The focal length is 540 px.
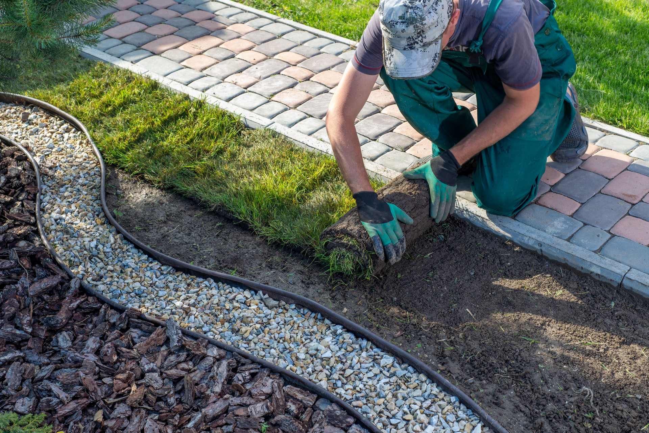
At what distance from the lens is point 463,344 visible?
294cm

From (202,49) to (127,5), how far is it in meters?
1.69

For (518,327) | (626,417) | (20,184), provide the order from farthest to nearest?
1. (20,184)
2. (518,327)
3. (626,417)

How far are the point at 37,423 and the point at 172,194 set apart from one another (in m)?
2.12

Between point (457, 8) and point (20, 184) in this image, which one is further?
point (20, 184)

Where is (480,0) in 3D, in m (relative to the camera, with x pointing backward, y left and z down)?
(-3.00, -0.87, -1.21)

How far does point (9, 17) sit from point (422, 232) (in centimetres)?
291

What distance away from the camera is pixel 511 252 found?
3.49 metres

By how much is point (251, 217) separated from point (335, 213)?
0.60m

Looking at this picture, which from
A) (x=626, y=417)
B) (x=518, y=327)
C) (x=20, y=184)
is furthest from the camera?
(x=20, y=184)

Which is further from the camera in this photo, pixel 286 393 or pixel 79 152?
pixel 79 152

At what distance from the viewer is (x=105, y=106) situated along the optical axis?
16.0 feet

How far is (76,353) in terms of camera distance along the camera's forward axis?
8.92 ft

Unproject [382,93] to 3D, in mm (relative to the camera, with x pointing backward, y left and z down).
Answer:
(-5094, -548, -1174)

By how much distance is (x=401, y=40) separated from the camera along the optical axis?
278 centimetres

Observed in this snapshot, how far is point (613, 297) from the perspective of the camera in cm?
319

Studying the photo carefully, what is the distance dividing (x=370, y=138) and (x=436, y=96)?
0.87 metres

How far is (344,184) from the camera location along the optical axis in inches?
154

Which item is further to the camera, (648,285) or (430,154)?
(430,154)

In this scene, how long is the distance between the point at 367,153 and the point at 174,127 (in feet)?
5.50

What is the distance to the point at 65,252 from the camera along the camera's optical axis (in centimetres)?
345

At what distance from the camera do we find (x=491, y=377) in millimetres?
2768

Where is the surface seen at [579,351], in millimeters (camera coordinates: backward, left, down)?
(-2881, -1371, 724)
